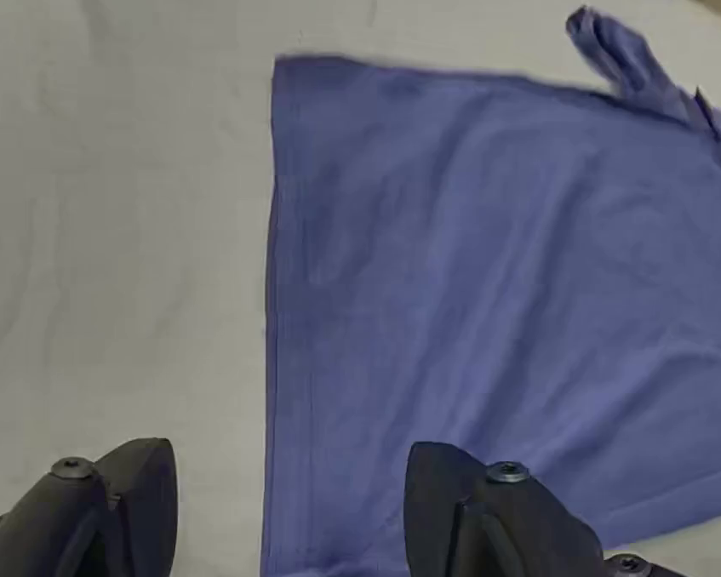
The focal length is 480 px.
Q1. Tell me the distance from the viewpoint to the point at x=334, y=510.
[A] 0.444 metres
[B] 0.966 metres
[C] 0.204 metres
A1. [C] 0.204 metres

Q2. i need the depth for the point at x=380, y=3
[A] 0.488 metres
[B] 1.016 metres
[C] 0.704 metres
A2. [A] 0.488 metres

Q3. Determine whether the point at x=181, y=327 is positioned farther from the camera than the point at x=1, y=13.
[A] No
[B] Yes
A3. [A] No

